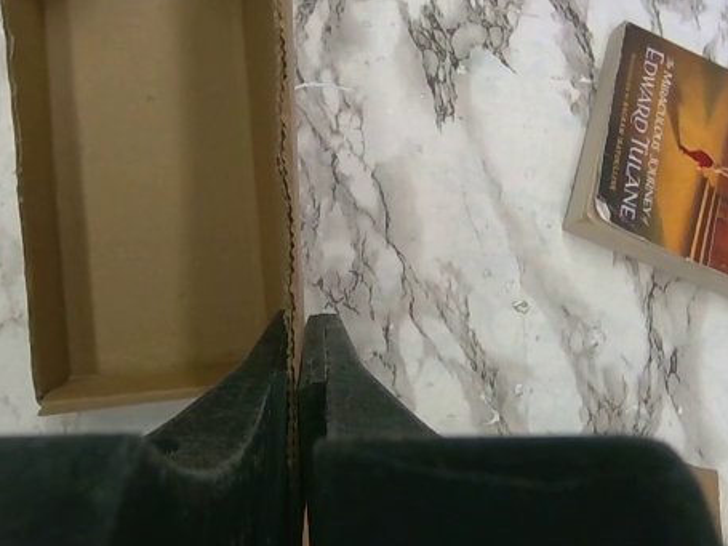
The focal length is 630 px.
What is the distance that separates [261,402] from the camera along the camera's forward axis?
0.298 ft

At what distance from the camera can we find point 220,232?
282 mm

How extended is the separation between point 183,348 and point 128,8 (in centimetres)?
15.4

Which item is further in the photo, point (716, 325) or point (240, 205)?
point (716, 325)

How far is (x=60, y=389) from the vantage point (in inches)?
10.11

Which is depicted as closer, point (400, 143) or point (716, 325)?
point (400, 143)

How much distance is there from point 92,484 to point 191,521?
1.2 centimetres

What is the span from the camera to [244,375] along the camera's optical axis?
4.01 inches

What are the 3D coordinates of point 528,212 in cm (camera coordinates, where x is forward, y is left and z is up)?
(33.9, -8.7, 3.3)

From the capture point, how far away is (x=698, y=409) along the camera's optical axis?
347 millimetres

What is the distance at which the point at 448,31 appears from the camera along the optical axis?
0.343 meters

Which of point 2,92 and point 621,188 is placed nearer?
point 2,92

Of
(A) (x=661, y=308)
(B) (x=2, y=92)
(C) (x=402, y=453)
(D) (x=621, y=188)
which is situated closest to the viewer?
(C) (x=402, y=453)

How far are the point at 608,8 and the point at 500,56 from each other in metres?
0.082

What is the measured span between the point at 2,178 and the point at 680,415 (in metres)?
0.359

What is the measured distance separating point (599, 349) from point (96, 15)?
29.6 centimetres

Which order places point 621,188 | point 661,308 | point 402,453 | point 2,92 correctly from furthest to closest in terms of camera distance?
point 661,308, point 621,188, point 2,92, point 402,453

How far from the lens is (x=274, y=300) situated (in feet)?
0.903

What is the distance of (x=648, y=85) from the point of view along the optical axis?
0.351 m

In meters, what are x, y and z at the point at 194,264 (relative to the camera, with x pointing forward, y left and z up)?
(0.279, 0.076, 0.004)

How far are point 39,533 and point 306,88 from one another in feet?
1.004

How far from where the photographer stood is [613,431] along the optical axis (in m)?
0.332

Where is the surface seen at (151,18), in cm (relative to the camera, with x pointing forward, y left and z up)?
(27.5, 9.6, 11.5)
